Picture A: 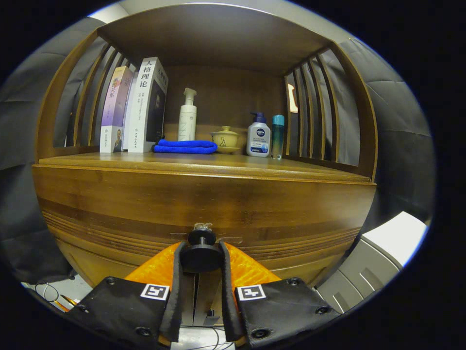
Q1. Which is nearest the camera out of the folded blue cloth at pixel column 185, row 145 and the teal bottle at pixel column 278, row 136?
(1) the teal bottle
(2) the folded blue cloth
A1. (2) the folded blue cloth

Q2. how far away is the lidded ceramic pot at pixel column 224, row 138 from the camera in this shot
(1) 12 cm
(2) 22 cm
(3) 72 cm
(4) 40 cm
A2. (4) 40 cm

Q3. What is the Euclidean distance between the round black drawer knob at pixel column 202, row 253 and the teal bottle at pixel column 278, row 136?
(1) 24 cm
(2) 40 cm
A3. (2) 40 cm

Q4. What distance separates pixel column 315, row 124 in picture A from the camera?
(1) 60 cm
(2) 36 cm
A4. (2) 36 cm

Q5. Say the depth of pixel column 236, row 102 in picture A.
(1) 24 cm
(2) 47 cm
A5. (2) 47 cm

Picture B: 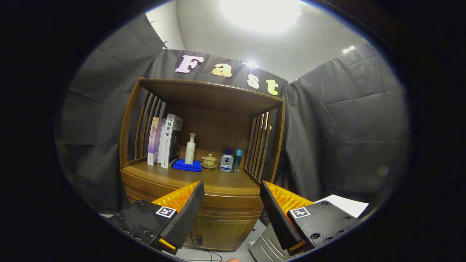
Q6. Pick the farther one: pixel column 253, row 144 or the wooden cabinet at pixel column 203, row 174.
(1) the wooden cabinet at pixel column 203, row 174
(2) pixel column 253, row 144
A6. (2) pixel column 253, row 144

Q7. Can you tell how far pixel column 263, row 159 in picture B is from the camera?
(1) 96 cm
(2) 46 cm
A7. (2) 46 cm

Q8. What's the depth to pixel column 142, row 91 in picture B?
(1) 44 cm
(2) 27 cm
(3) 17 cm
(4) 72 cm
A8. (4) 72 cm

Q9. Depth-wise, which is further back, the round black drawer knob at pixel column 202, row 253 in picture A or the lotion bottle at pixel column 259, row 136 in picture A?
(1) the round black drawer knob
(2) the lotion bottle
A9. (2) the lotion bottle

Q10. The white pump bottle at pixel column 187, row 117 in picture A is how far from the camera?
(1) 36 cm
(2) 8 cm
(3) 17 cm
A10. (1) 36 cm

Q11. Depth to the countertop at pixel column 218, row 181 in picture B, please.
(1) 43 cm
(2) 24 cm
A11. (1) 43 cm

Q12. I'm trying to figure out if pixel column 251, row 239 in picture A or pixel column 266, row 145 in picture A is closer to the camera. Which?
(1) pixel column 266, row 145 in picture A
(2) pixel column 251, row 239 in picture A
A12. (2) pixel column 251, row 239 in picture A

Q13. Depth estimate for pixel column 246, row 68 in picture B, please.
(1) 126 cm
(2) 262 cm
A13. (1) 126 cm

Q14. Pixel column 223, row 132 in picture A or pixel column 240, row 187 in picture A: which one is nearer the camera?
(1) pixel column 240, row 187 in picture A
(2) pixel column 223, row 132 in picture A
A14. (1) pixel column 240, row 187 in picture A

